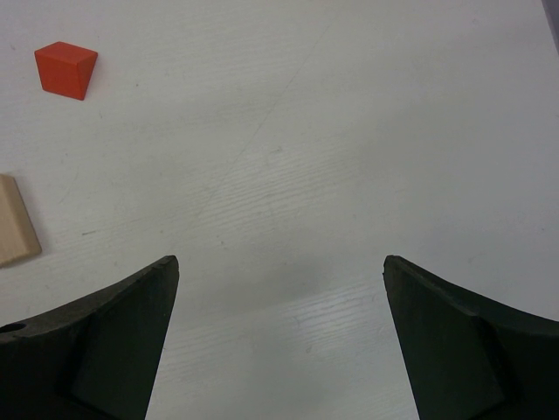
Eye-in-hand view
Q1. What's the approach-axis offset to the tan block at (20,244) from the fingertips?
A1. 4.6 cm

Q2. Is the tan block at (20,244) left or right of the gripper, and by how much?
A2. 17.4 cm left

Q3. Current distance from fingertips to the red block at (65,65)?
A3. 20.7 cm

